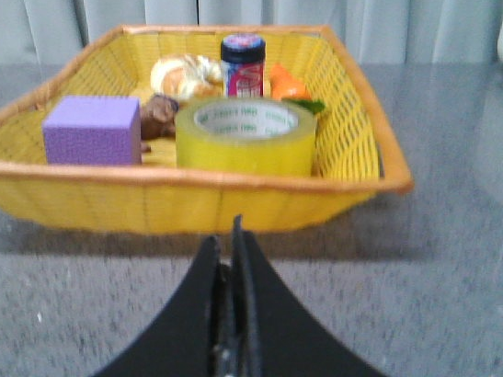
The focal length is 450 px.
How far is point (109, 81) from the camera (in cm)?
53.3
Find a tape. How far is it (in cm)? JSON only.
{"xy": [220, 140], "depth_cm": 31.7}
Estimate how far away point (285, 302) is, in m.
0.08
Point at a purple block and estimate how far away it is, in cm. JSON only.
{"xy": [91, 131], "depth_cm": 32.8}
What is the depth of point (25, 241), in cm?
31.4
